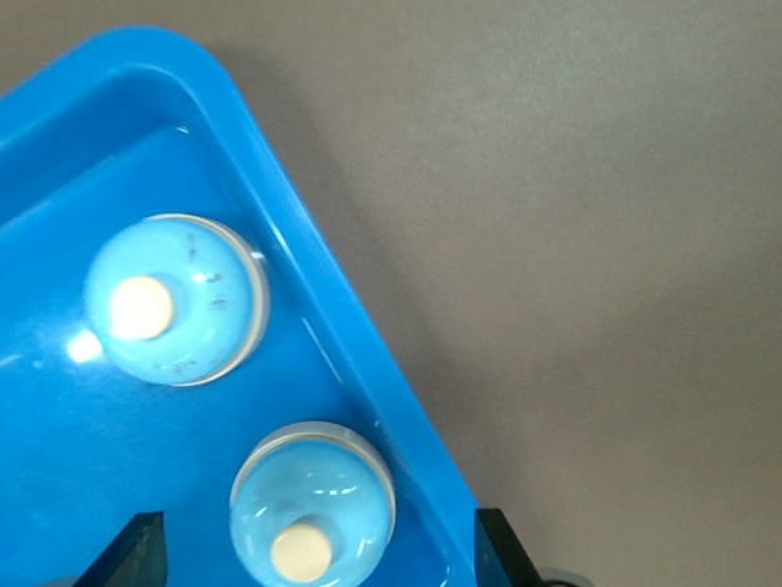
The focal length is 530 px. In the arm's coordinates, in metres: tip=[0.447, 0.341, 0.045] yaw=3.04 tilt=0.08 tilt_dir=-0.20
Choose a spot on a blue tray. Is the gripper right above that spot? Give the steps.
Blue tray: pixel (45, 445)
Spot straight below the gripper: (322, 510)
Offset right in the image ≈ -0.120 m
Offset up in the image ≈ 0.008 m
Image right, in the arm's axes = (cos(yaw), sin(yaw)) = (cos(3.04), sin(3.04)) = (-0.995, 0.101)
Image up, in the arm's axes = (-sin(yaw), cos(yaw)) = (-0.101, -0.995)
Move = offset right × image right + offset up × image up = -0.120 × (-0.995, 0.101) + 0.008 × (-0.101, -0.995) = (0.119, -0.020) m
Goal = tip + move = (0.447, 0.341) + (0.119, -0.020) = (0.566, 0.321) m
Length of the move = √(0.119² + (-0.020)²) = 0.121 m
Lined up (within 0.02 m)? 0.121 ≥ 0.02, so no
